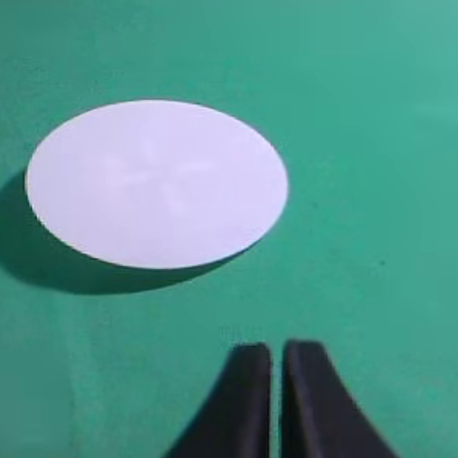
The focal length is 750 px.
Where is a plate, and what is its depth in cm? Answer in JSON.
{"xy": [155, 185], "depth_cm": 34.5}
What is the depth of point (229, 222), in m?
0.33
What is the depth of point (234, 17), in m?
0.49
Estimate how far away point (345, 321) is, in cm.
28.9
